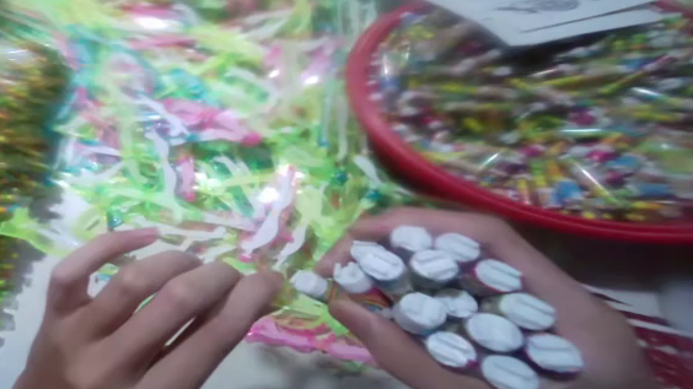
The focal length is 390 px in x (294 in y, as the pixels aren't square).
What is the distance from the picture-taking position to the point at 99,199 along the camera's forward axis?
397mm

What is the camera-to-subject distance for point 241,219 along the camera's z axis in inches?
15.82

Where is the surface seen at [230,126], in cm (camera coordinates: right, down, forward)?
(-10.5, -8.8, 39.0)

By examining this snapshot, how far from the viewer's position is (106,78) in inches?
16.48

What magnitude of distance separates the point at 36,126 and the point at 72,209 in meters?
0.15

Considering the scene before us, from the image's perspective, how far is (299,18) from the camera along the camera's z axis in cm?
47.2

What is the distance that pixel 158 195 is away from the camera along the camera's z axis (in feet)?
1.28

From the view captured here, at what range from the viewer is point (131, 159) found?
405mm

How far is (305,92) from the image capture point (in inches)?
17.79

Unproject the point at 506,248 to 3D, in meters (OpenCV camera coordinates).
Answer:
(0.049, 0.023, 0.183)

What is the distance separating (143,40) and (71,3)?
0.16m

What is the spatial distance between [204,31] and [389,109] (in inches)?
11.12

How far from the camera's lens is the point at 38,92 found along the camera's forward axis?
376mm

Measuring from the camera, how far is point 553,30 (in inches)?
17.25

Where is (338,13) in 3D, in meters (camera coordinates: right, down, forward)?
(0.003, -0.303, 0.503)
